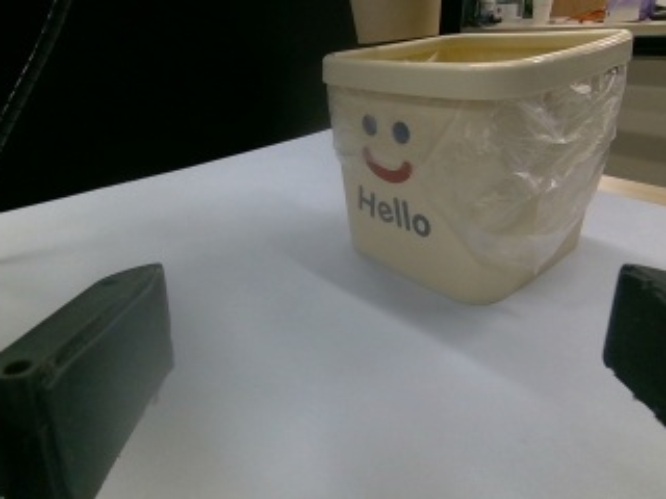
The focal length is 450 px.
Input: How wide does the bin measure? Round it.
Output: Best guess: 17cm.
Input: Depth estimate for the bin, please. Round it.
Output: Roughly 24cm.
